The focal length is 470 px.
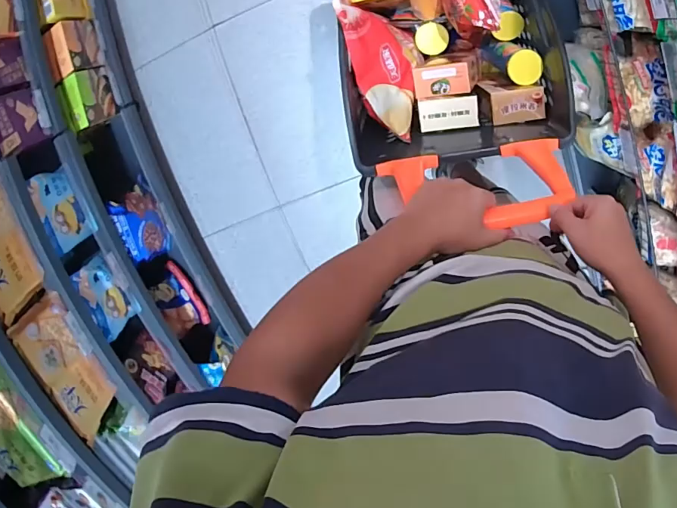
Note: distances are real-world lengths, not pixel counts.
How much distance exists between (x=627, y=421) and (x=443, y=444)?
0.118 metres

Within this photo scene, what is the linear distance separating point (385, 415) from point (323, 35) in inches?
48.83

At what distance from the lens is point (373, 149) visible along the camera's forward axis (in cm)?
80.3

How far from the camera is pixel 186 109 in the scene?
55.12 inches

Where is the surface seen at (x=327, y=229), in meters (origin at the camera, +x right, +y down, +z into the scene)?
(-0.037, -0.080, 1.550)

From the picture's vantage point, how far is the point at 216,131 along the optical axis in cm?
141.7

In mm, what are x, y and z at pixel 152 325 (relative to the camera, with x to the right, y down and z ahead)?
(-540, 197, 1235)

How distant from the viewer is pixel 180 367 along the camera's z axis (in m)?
1.281

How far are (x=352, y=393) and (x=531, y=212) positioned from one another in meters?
0.357

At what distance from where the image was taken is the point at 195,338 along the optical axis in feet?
5.068

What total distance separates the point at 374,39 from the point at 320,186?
76.0 cm

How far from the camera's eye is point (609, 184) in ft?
4.004

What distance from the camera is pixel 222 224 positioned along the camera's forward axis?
1.538 meters

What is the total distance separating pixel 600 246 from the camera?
451 mm

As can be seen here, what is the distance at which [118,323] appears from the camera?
109.8 cm

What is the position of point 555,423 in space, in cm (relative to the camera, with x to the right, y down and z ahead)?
(12.2, 10.3, 24.0)
